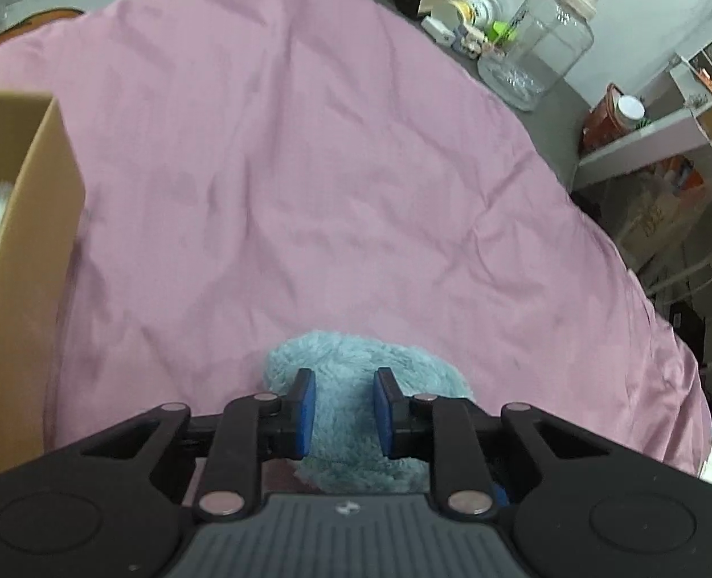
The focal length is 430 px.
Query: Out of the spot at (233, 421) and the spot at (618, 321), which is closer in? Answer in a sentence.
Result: Pretty sure it's the spot at (233, 421).
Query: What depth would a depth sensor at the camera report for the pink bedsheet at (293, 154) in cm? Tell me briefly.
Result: 28.4 centimeters, roughly.
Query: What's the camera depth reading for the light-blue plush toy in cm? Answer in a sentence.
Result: I'd estimate 16.6 centimeters.
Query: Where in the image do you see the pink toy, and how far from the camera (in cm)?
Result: I don't see the pink toy anywhere in the frame.
